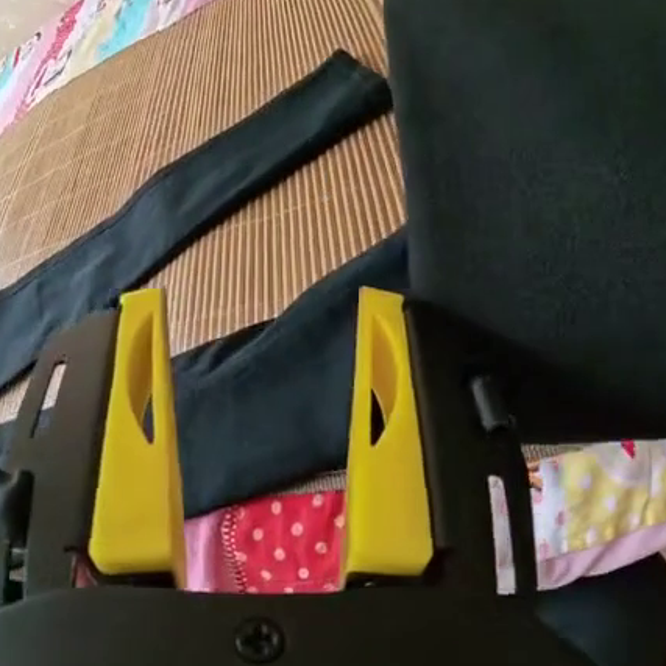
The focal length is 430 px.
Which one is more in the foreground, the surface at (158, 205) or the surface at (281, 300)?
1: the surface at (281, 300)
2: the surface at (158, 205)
1: the surface at (281, 300)
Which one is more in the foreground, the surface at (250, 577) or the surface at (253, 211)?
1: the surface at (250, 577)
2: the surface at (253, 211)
1: the surface at (250, 577)
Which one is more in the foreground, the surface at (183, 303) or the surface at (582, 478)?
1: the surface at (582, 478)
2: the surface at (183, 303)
1: the surface at (582, 478)
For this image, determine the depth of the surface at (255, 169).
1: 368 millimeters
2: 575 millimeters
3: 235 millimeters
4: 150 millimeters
1: 368 millimeters
